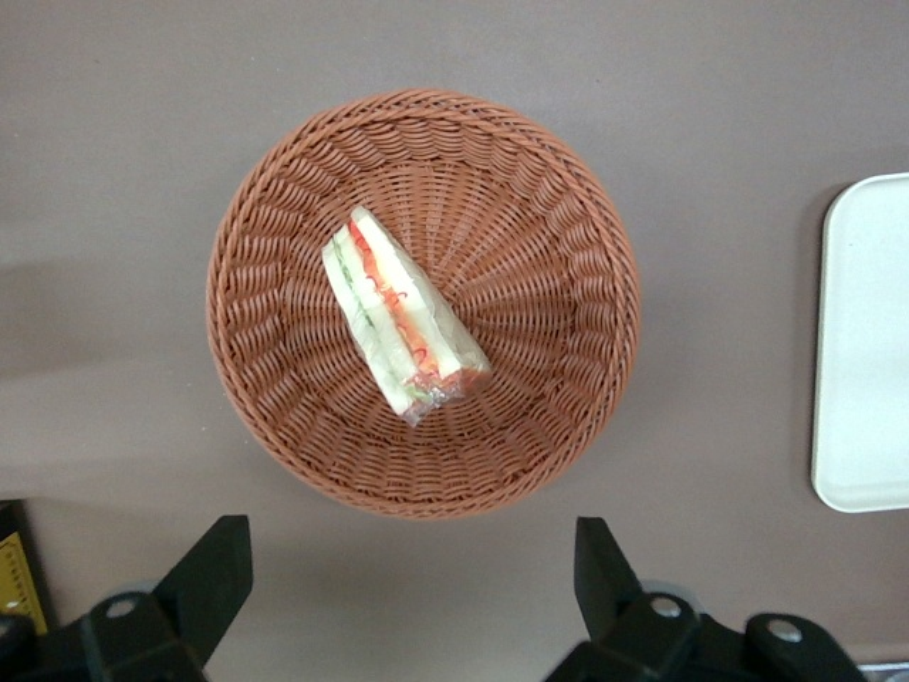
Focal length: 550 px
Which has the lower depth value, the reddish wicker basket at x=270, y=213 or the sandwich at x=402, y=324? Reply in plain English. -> Of the two, the reddish wicker basket at x=270, y=213 and the sandwich at x=402, y=324, the one nearest the camera is the sandwich.
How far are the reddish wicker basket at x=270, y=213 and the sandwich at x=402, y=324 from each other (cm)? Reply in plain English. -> The direct distance between the reddish wicker basket at x=270, y=213 and the sandwich at x=402, y=324 works out to 13.3 centimeters.
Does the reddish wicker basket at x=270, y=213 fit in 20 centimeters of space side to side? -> no
